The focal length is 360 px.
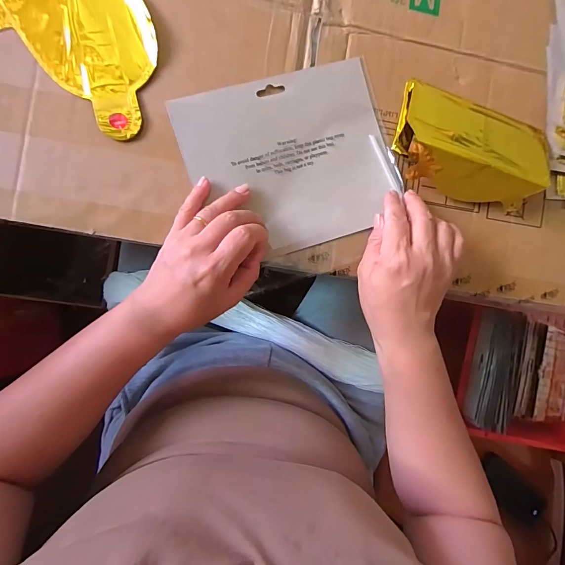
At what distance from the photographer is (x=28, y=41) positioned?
0.32m

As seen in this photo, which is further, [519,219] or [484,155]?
[519,219]

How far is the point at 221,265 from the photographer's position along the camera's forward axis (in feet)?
0.91

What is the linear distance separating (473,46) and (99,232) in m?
0.42

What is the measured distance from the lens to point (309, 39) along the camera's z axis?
0.35 m

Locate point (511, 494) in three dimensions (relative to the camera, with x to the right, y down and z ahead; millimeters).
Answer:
(474, 438, 738)

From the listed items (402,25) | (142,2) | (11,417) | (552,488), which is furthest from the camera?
(552,488)

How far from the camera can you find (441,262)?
0.995 feet

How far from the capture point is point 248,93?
13.32 inches

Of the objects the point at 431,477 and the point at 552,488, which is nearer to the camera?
the point at 431,477

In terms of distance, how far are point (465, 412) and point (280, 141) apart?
572 mm

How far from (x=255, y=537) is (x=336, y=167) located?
0.31 meters

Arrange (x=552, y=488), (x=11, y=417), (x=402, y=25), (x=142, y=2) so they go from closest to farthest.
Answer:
(x=11, y=417) < (x=142, y=2) < (x=402, y=25) < (x=552, y=488)

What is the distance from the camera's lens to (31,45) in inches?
12.52

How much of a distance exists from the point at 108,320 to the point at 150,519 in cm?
15.6

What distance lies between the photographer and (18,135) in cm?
31.6

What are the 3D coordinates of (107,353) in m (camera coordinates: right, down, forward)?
(-0.142, 0.058, 0.289)

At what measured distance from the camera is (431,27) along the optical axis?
1.213 feet

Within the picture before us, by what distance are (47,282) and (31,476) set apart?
677mm

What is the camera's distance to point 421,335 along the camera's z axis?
314 mm

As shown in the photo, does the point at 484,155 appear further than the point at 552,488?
No

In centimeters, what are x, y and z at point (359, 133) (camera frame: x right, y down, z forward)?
(7.7, -14.8, 35.5)

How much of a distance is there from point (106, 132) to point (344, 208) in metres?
0.23
